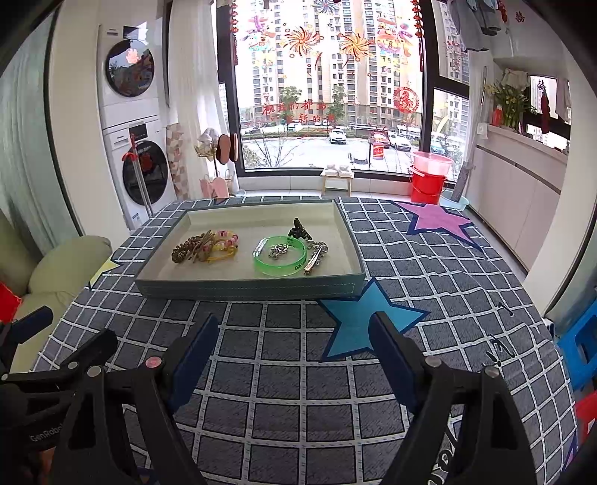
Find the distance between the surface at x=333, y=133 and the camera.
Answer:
181.0 centimeters
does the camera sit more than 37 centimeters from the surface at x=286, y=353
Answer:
No
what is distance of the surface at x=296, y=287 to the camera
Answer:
24.8 centimeters
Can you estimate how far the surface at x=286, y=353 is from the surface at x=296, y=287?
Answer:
7.4 centimeters
